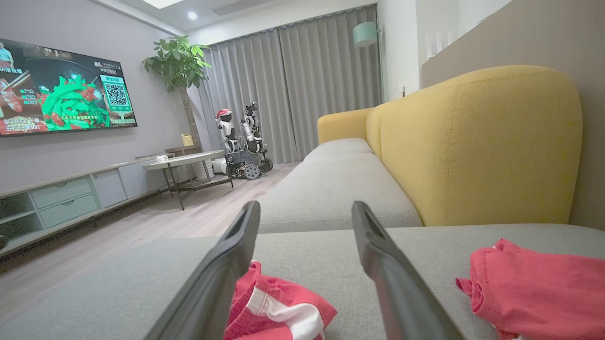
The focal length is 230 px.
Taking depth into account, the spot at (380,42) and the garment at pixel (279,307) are 3.84 meters apart.
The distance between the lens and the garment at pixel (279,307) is 0.24 meters.
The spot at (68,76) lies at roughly 1.97 meters from the camera.
